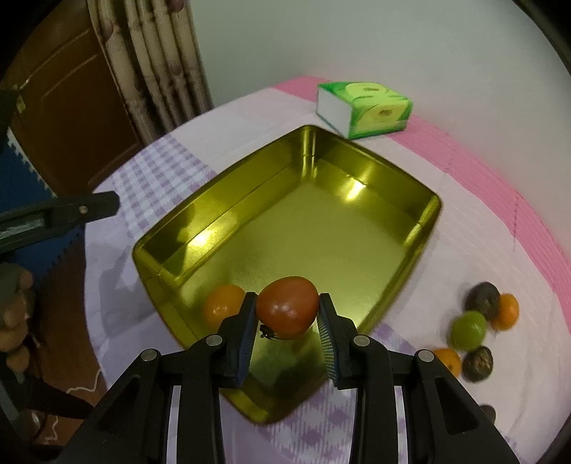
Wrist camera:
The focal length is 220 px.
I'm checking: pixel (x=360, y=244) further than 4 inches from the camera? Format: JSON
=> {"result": true}
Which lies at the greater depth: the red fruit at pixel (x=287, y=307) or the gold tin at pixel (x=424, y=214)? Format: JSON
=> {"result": "gold tin"}
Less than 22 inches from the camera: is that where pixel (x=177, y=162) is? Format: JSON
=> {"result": true}
